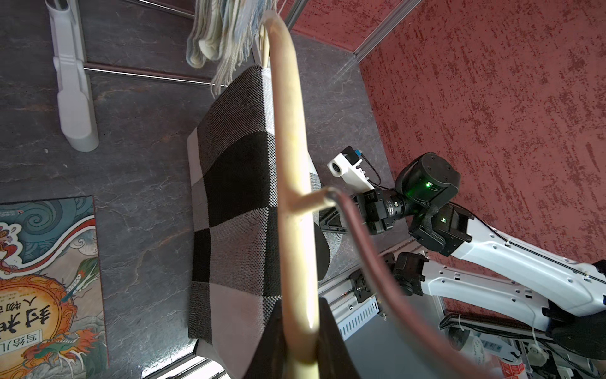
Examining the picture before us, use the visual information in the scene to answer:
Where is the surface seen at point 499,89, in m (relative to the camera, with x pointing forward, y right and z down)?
(0.591, 0.555, -0.257)

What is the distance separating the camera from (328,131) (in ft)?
2.190

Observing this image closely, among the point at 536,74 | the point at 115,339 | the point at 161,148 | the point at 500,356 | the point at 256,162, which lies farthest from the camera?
the point at 500,356

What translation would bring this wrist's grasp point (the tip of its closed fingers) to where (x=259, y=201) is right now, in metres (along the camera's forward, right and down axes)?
(0.112, -0.040, -0.037)

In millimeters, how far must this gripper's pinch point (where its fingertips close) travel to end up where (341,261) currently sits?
501

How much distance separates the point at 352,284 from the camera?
1.852 ft

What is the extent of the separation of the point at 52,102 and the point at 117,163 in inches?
4.73

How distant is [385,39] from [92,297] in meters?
1.069

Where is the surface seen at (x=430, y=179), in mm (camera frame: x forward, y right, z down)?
(316, 194, -12)

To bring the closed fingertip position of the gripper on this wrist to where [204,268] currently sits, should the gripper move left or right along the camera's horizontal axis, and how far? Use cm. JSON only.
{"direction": "left", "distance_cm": 14.1}

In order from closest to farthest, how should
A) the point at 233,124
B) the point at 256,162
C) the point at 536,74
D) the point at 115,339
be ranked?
the point at 256,162 → the point at 233,124 → the point at 115,339 → the point at 536,74

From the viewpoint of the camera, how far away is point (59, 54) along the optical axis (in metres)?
0.313

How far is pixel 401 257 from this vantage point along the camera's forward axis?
539 mm

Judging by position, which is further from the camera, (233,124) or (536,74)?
(536,74)

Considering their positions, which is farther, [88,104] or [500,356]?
[500,356]

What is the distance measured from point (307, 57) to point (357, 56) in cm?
32.7

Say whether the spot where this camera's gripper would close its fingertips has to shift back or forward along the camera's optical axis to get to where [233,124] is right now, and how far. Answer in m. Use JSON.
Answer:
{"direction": "forward", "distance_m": 0.142}

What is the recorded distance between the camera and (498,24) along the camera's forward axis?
57.7 centimetres

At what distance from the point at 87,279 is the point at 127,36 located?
41.5cm

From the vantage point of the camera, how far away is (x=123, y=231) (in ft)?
1.110

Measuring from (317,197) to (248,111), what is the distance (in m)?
0.175

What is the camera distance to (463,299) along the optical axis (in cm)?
43.9

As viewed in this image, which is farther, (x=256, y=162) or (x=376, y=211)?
(x=376, y=211)

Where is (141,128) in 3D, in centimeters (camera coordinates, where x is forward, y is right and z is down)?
(38.7, -29.1, -10.2)

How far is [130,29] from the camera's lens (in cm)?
42.0

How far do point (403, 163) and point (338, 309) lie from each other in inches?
22.61

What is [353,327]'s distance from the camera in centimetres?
52.9
